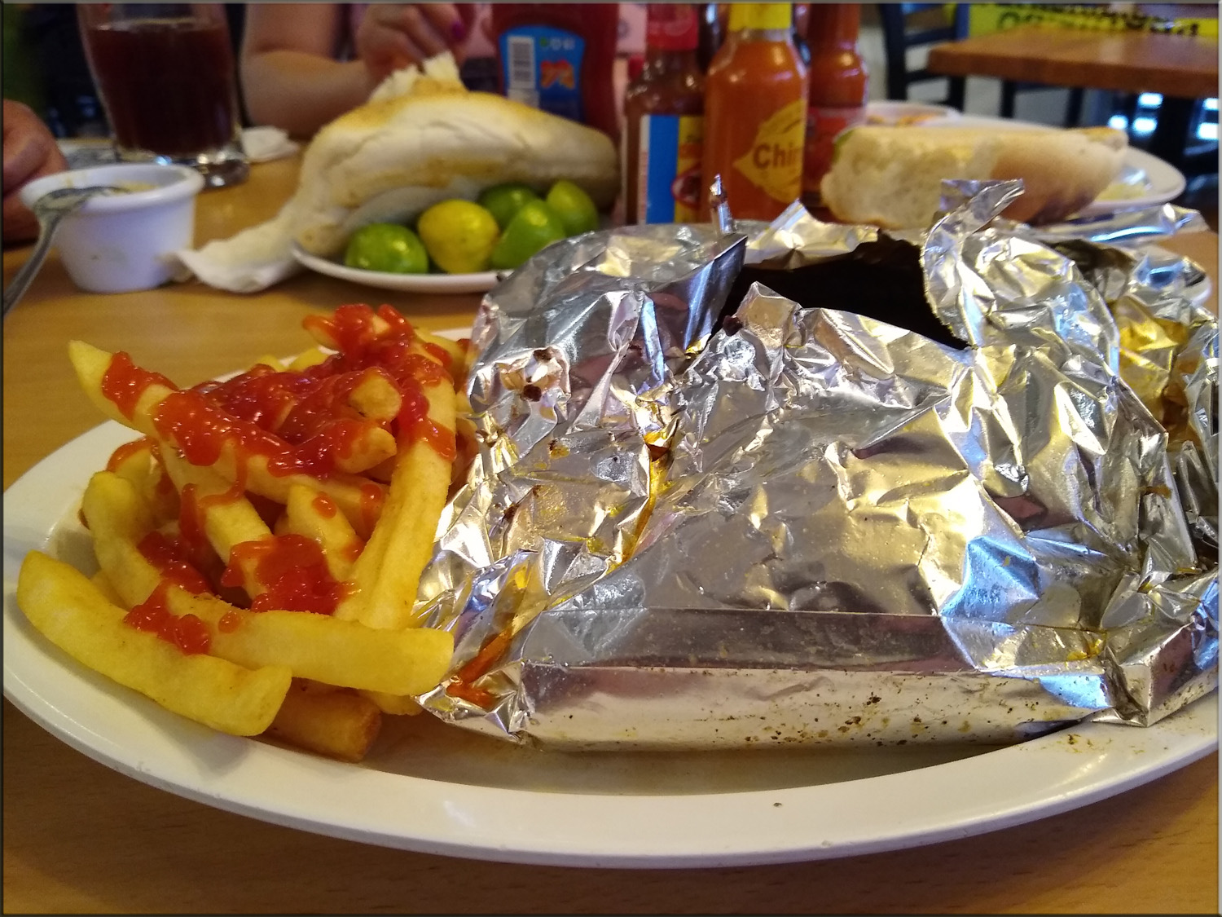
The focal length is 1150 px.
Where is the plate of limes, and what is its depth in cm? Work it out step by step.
Pixel: (459, 241)
Edge pixels: (305, 266), (596, 209)
Size in the image = sqrt((596 - 305)^2 + (266 - 209)^2) = 297 px
Actual size: about 12.5 cm
Distance = focal length * actual size / size in the image = 1150 * 12.5 / 297 = 48.4 cm
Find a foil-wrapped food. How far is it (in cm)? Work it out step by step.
Pixel: (833, 488)
Edge pixels: (442, 531), (1212, 445)
Size in the image = sqrt((1212 - 442)^2 + (531 - 445)^2) = 775 px
Actual size: about 19.1 cm
Distance = focal length * actual size / size in the image = 1150 * 19.1 / 775 = 28.3 cm
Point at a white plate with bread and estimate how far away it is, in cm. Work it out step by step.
Pixel: (990, 152)
Edge pixels: (824, 176), (1178, 171)
Size in the image = sqrt((1178 - 824)^2 + (176 - 171)^2) = 354 px
Actual size: about 15.1 cm
Distance = focal length * actual size / size in the image = 1150 * 15.1 / 354 = 49.1 cm
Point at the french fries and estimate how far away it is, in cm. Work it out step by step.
Pixel: (266, 533)
Edge pixels: (146, 691), (424, 335)
Size in the image = sqrt((424 - 146)^2 + (691 - 335)^2) = 452 px
Actual size: about 11.2 cm
Distance = focal length * actual size / size in the image = 1150 * 11.2 / 452 = 28.5 cm
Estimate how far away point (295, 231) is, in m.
0.51
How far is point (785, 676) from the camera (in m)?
0.26
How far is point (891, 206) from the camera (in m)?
0.49
